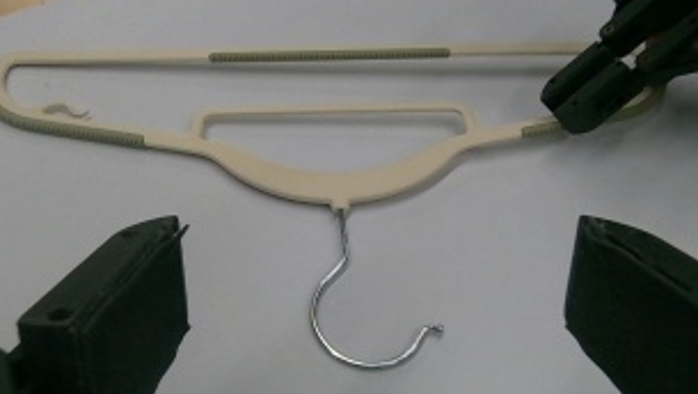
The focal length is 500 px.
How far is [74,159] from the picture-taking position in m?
0.252

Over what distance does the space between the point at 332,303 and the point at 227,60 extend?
0.189m

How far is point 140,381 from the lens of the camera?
76 millimetres

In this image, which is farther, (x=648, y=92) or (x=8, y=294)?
(x=648, y=92)

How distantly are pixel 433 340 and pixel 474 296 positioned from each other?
1.14 inches

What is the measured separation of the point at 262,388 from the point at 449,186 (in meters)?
0.137

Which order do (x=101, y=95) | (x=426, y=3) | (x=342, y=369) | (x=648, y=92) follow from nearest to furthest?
1. (x=342, y=369)
2. (x=101, y=95)
3. (x=648, y=92)
4. (x=426, y=3)

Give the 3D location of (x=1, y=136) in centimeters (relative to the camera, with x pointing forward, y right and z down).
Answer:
(25.9, -18.8, -3.3)

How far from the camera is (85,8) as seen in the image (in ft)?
1.162

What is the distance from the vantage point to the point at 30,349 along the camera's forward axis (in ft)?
0.200

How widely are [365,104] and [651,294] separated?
0.764 feet

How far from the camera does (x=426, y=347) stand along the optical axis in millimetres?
195

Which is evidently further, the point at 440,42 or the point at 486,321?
the point at 440,42

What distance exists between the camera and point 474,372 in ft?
0.620

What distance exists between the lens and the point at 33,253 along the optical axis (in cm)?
21.1

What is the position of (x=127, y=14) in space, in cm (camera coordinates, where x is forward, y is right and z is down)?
(35.1, -15.9, -13.0)

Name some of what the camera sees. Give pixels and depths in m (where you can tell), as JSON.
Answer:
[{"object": "hanger", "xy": [332, 182]}, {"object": "hook", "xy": [316, 310], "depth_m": 0.202}]

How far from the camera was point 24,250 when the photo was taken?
21.1 cm
